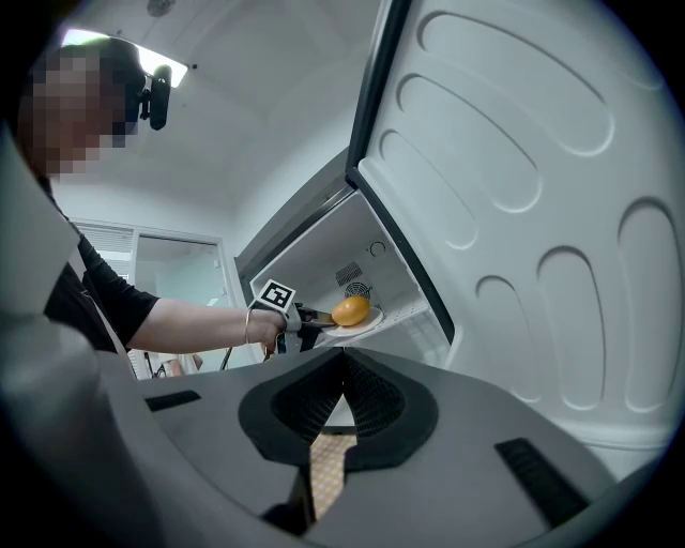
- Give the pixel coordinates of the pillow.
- I don't see the pillow anywhere in the frame.
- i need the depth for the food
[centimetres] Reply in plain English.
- The photo places the food at a depth of 35 centimeters.
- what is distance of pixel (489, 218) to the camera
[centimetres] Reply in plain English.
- Along the camera's viewing axis, pixel (489, 218) is 9 centimeters out.
